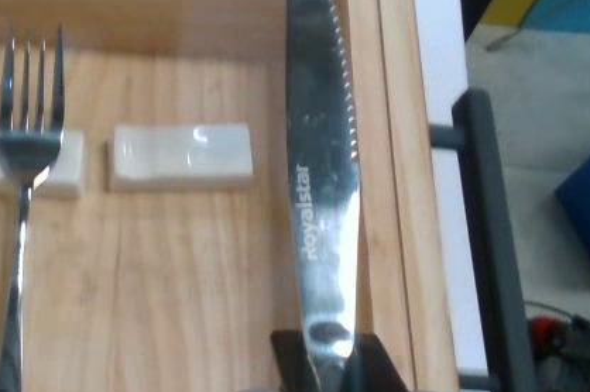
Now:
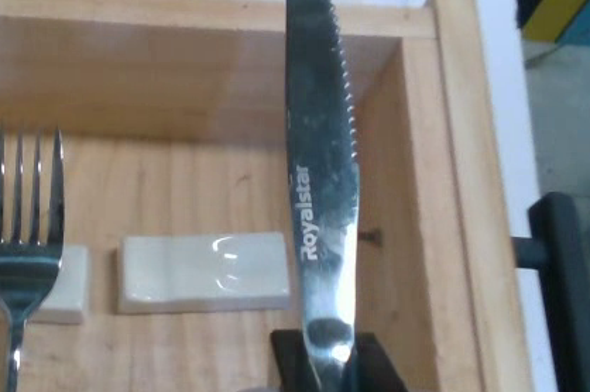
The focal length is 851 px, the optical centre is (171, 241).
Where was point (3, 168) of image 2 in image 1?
[12, 68]
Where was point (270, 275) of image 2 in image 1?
[237, 159]
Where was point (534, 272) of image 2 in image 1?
[458, 156]
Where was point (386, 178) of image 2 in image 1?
hidden
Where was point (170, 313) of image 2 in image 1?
[153, 191]
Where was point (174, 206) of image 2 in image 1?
[157, 107]
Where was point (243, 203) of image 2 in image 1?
[216, 106]
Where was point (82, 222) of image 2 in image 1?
[79, 118]
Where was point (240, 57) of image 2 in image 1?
out of view
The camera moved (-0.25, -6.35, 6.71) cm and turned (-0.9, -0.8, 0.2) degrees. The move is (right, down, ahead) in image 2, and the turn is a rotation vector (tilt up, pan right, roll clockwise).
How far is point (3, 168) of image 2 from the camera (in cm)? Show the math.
Same point in image 1: (12, 68)
Lens distortion: small
Corrected for the turn = (12, 68) rotated by (0.9, 0.8, -0.2) degrees = (23, 55)
Shift in y = 55 − 168 = -113 px
Pixels from centre = 55 − 241 = -186 px
Depth = (focal length × move down − pixels from centre × move ahead) ÷ shift = (851 × (-6.35) − (-186) × 6.71) ÷ (-113) = (-5403.85 − (-1248.06)) ÷ (-113) = -4155.79 ÷ (-113) = 36.8 cm
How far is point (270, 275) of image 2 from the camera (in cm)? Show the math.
Same point in image 1: (237, 159)
Lens distortion: small
Corrected for the turn = (237, 159) rotated by (0.9, 0.8, -0.2) degrees = (249, 145)
Shift in y = 145 − 275 = -130 px
Pixels from centre = 145 − 241 = -96 px
Depth = (focal length × move down − pixels from centre × move ahead) ÷ shift = (851 × (-6.35) − (-96) × 6.71) ÷ (-130) = (-5403.85 − (-644.16)) ÷ (-130) = -4759.69 ÷ (-130) = 36.6 cm
